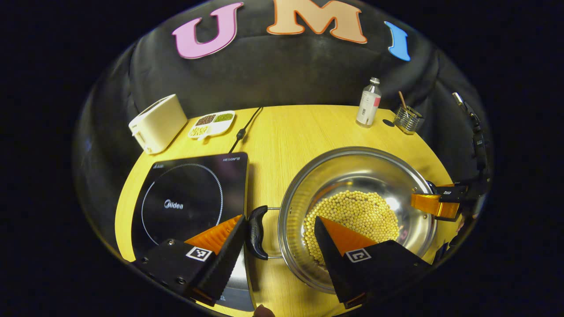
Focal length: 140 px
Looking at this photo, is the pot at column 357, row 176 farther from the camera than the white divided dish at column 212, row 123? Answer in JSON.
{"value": false}
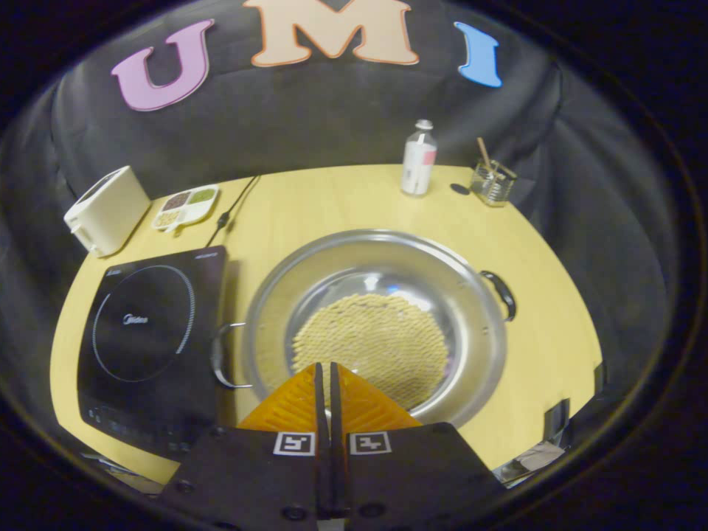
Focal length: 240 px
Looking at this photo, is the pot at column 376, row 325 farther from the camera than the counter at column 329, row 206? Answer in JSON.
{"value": false}
